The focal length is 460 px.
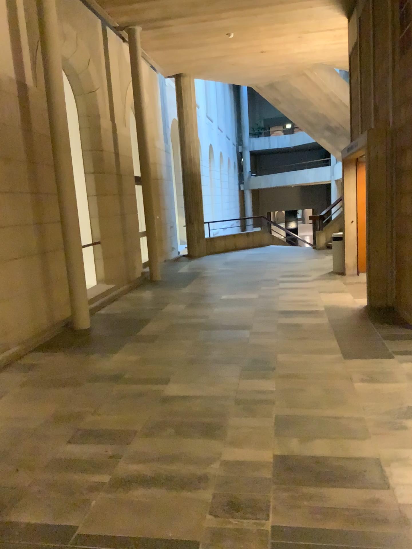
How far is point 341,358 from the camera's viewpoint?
4148mm

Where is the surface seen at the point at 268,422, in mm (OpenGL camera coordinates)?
(424, -1033, -3070)

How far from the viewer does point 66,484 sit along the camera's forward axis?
100 inches

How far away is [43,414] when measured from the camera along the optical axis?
136 inches

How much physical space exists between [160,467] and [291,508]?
31.3 inches

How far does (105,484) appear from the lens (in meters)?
2.52

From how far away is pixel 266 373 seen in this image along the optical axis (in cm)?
393

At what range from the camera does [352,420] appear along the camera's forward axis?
3.03 metres

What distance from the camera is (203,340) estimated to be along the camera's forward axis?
194 inches

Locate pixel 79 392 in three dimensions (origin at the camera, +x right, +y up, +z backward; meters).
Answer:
(-1.05, -1.03, -3.81)

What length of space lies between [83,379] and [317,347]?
223cm

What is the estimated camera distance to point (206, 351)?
4602mm

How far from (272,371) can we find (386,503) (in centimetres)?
180

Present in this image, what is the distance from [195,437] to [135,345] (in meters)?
2.14

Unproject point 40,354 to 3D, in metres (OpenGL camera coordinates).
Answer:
(-1.76, -0.92, -4.92)

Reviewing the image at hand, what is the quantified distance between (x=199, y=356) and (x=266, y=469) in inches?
78.8

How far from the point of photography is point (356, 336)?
468 cm

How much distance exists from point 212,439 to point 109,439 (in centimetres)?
68
